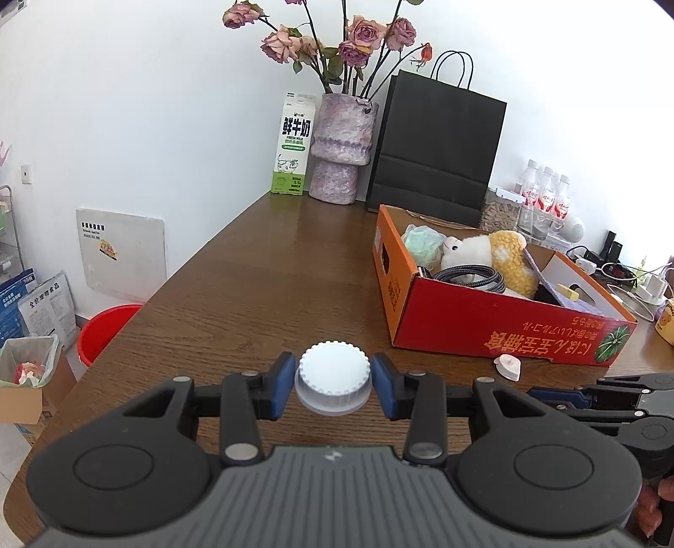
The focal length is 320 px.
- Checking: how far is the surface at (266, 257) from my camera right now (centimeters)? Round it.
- 38 cm
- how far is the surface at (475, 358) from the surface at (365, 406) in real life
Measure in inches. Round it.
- 5 in
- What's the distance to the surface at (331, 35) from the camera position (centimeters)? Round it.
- 58 cm
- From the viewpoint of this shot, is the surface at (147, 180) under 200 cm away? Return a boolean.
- true
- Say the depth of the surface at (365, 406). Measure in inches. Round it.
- 8 in
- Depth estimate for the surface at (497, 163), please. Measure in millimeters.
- 695 mm
